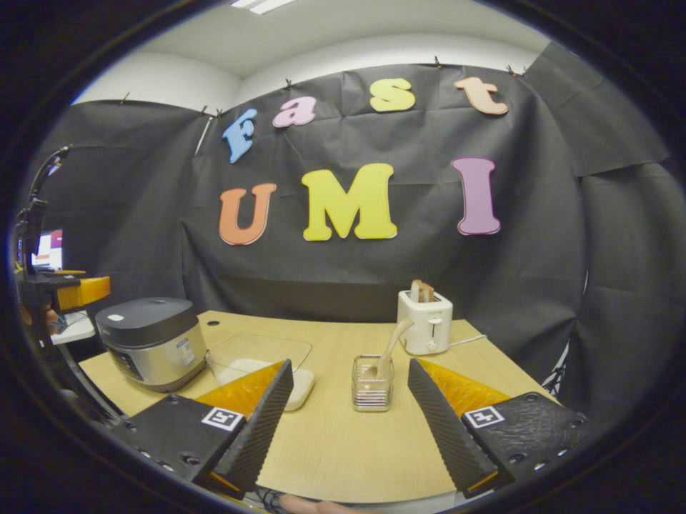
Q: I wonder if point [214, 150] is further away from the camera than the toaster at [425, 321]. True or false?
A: True.
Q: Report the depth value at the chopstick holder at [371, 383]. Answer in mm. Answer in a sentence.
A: In camera coordinates, the chopstick holder at [371, 383] has a depth of 350mm.
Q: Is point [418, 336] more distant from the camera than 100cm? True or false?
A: False.
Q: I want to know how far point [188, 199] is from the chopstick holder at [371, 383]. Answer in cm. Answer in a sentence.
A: The distance separating point [188, 199] and the chopstick holder at [371, 383] is roughly 129.4cm.
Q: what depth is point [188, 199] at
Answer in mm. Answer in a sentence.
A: The distance from the camera to point [188, 199] is 1052mm.
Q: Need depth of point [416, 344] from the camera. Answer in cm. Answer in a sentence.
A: Along the camera's viewing axis, point [416, 344] is 56.3cm out.
